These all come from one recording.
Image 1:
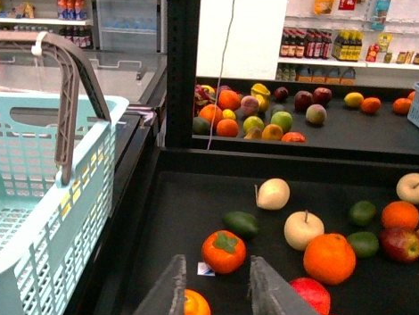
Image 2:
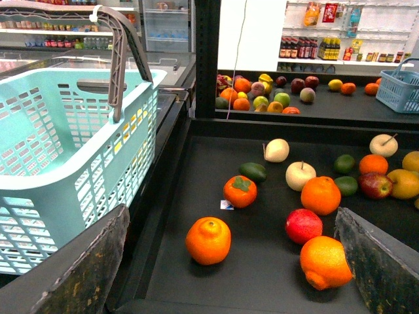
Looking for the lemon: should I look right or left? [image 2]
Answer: right
